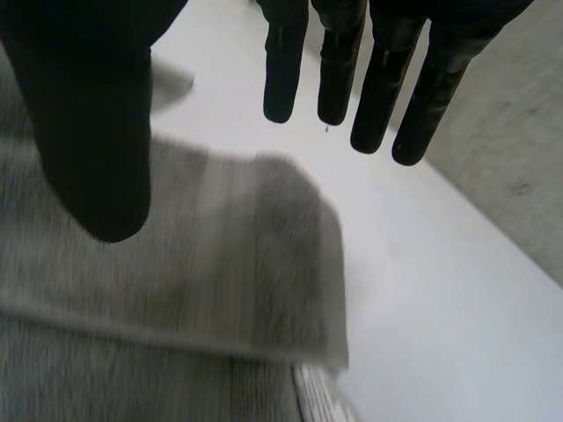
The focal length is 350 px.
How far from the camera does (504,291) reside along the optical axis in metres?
0.431

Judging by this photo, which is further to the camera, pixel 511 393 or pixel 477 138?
pixel 477 138

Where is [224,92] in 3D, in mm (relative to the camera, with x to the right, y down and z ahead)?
(-66, -143, 428)

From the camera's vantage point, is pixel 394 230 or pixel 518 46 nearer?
pixel 394 230

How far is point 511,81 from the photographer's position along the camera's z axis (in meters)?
0.554

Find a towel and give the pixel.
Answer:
(221, 255)

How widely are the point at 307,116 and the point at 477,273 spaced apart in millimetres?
306

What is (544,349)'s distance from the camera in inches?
15.27

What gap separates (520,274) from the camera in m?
0.493

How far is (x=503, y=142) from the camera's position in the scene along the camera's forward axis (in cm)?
57.3

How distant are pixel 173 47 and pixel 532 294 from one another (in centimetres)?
58.3

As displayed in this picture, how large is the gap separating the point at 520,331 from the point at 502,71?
411 mm

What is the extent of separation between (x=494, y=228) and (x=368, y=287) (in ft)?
1.269

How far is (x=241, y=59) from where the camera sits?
54.2 centimetres

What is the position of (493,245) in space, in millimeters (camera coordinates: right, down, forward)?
(325, 57, 519)

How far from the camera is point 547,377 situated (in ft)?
1.170

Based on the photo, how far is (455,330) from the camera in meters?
0.332

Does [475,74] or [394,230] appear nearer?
[394,230]

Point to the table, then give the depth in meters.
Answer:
(422, 291), 0.346 meters
